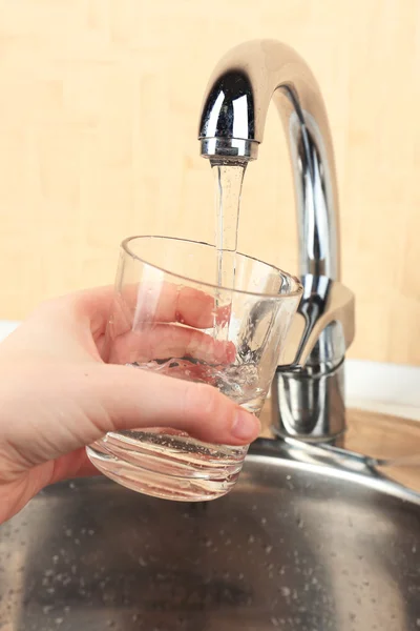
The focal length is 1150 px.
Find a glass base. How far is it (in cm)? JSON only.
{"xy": [168, 464], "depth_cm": 48.7}
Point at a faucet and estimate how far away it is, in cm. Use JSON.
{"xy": [315, 220], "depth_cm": 63.1}
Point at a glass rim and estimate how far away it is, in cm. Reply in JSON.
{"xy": [211, 285], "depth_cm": 45.4}
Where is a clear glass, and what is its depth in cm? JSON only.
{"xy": [192, 350], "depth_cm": 49.1}
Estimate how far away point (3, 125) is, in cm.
80.4
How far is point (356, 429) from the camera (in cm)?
69.6
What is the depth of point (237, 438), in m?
0.47
